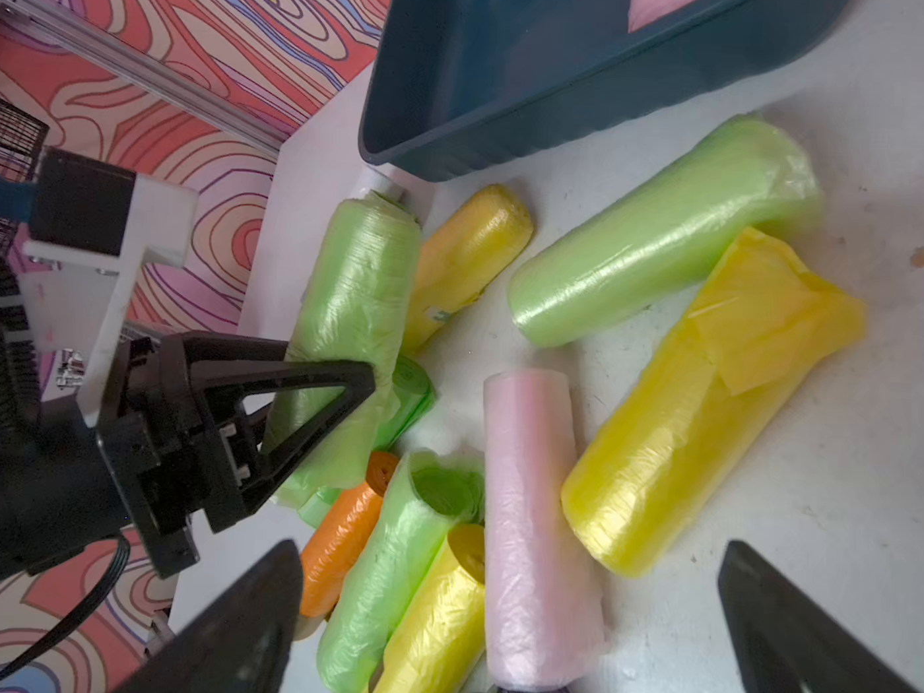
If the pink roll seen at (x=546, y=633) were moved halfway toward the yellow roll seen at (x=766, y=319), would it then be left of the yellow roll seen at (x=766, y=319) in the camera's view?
yes
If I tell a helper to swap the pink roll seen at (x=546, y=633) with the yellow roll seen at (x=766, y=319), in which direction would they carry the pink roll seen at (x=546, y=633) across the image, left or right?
right
